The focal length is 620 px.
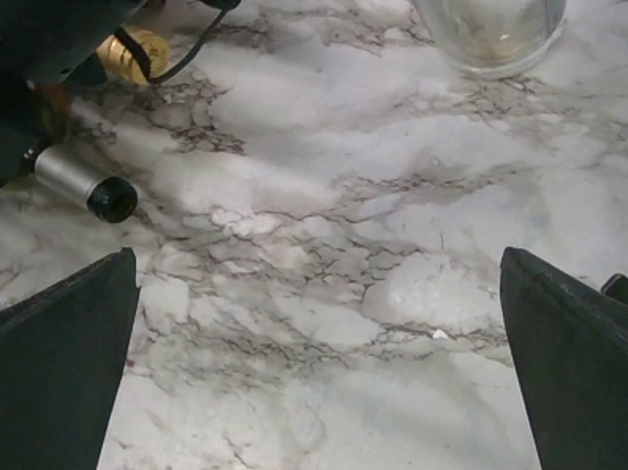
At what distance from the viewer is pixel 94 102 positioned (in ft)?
1.73

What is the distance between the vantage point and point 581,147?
365 mm

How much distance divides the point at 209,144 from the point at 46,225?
0.16 m

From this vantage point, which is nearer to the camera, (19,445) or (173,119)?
(19,445)

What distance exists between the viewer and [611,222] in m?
0.35

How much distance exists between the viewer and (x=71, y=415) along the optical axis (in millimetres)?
118

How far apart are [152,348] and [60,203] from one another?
155 millimetres

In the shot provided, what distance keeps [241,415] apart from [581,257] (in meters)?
0.23

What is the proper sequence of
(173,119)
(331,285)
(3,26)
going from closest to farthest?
1. (3,26)
2. (331,285)
3. (173,119)

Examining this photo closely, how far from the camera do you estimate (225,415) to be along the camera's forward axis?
0.42 metres

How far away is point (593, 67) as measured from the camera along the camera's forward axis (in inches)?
14.65

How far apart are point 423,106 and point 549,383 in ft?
1.05

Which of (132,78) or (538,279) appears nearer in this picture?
(538,279)

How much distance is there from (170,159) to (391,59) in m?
0.19

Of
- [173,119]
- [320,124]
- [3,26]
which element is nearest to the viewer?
[3,26]

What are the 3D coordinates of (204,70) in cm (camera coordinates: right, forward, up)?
(-8.7, 48.9, 13.1)

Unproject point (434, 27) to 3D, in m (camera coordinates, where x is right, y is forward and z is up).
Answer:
(0.077, 0.385, 0.132)

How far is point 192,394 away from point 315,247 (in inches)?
5.12

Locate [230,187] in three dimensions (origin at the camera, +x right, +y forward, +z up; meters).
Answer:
(-0.061, 0.455, 0.035)

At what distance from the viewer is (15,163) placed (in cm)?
24.6

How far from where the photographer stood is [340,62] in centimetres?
44.2

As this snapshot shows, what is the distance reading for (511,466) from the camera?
346 mm

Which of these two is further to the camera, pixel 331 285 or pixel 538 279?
pixel 331 285
